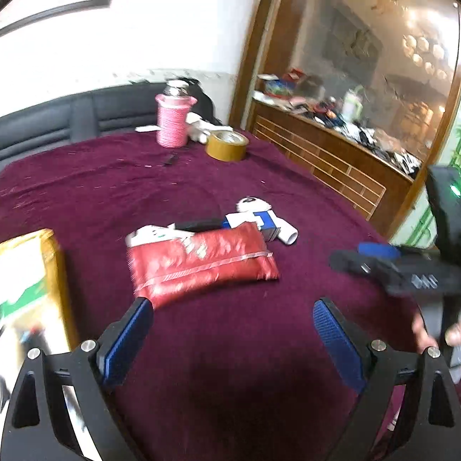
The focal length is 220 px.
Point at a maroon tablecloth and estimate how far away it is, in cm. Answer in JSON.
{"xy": [99, 191], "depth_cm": 34.8}
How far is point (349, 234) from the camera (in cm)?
40.3
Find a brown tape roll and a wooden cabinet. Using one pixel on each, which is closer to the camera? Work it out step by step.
Brown tape roll: pixel (227, 145), depth ≈ 50.9 cm
Wooden cabinet: pixel (340, 166), depth ≈ 95.8 cm
Depths: 50.9 < 95.8
Closer: brown tape roll
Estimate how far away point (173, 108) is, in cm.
46.6
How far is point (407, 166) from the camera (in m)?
0.72
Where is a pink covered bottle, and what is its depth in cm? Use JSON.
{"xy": [172, 120], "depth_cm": 48.8}
